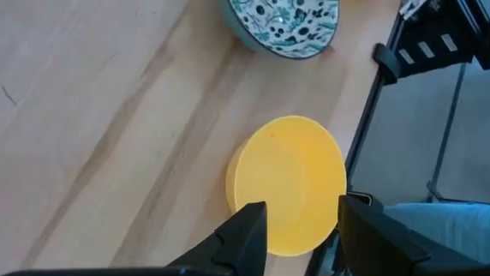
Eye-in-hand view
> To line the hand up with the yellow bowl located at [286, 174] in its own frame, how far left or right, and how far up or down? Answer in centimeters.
right: 0.1 centimeters / down: 5.5 centimeters
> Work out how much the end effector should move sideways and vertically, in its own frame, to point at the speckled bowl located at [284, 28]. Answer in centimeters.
left: 0.1 centimeters / up: 8.1 centimeters
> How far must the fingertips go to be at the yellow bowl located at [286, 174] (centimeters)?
16.8 centimeters
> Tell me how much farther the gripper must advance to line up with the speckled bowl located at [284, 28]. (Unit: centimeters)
20.2 centimeters
